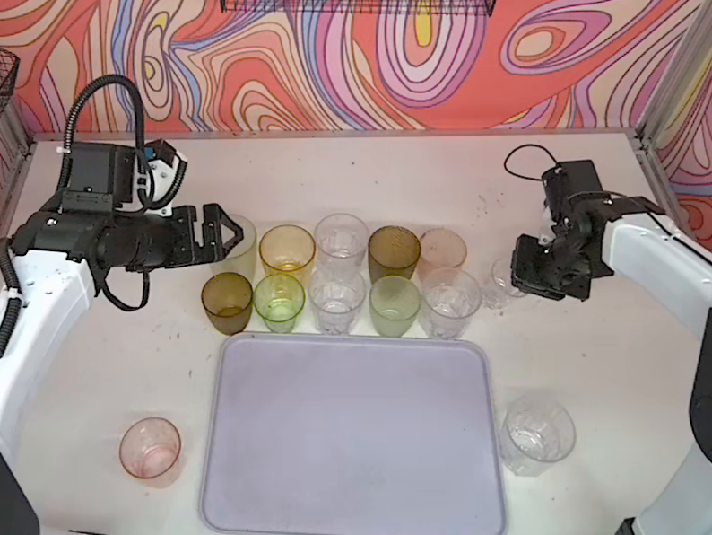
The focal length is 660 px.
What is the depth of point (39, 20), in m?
1.077
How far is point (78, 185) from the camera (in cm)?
63.6
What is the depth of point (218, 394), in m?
0.908
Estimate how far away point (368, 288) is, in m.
0.935
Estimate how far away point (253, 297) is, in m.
0.925
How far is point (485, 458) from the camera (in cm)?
85.5
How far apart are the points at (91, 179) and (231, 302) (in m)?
0.403
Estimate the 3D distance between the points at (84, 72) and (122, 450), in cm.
66.1
